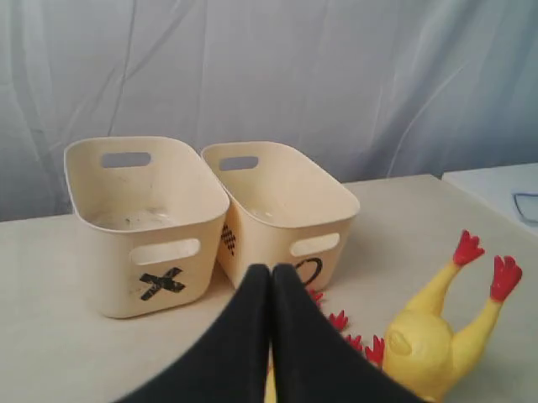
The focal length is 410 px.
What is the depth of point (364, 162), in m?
1.114
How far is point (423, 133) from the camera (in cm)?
113.4
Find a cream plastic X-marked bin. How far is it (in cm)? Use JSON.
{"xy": [150, 205], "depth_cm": 69.9}
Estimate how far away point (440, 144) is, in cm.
118.2
